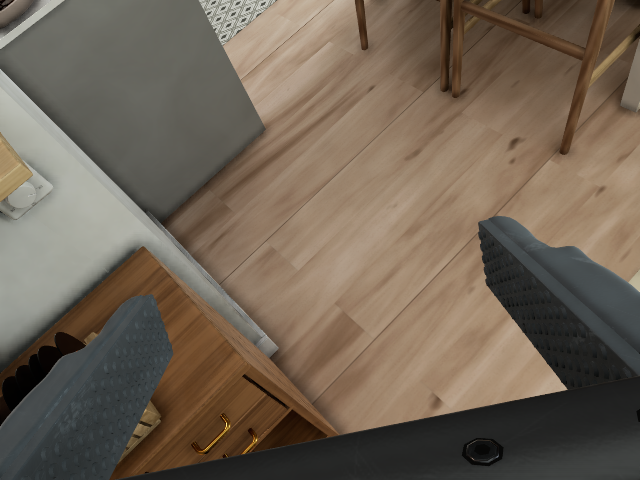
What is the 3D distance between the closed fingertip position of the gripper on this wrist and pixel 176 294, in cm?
90.4

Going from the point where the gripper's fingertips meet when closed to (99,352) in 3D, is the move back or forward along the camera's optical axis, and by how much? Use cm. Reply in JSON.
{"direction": "back", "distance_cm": 3.8}

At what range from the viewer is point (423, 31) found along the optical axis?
2.34 m

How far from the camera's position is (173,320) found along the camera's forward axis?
1015 millimetres

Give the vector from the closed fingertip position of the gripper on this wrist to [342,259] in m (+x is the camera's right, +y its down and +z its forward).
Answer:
(0.078, 0.051, 1.708)

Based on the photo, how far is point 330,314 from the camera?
180.2 cm

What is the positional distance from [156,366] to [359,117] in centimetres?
210.0

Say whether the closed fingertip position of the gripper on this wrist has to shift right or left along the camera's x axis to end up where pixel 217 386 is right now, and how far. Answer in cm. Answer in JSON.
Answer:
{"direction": "left", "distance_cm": 17.5}

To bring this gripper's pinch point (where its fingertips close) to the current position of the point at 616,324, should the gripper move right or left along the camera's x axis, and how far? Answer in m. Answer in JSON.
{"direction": "right", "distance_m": 0.055}

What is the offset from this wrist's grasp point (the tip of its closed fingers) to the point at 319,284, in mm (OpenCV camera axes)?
(-2, 136, 1683)

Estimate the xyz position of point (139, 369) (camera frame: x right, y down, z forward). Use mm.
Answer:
(-54, 39, 162)

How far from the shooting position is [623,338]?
0.321ft

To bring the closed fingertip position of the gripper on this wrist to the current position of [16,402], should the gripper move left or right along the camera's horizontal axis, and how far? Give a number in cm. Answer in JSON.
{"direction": "left", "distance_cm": 46.0}

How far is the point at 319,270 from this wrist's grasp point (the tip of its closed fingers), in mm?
1713

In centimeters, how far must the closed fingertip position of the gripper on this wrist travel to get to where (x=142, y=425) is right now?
81.4

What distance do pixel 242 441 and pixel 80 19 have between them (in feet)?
4.09

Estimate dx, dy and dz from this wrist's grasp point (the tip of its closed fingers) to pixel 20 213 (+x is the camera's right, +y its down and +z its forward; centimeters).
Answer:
(-49.9, -6.1, 71.9)

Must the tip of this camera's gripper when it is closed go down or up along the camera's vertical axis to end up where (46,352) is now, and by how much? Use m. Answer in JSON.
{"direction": "down", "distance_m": 0.163}

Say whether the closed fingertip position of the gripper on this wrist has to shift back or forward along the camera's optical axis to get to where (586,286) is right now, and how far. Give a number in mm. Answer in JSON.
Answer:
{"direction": "back", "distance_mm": 68}

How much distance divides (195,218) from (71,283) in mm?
1094
